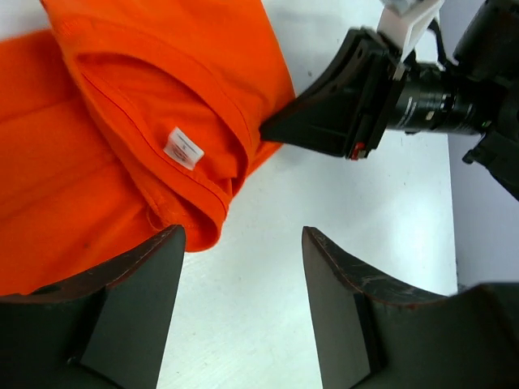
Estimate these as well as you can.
How much approach distance remains between the fingertips and the white label? -> 0.085 m.
Is the white label found on the right side of the jaws from the camera's view? -> Nope.
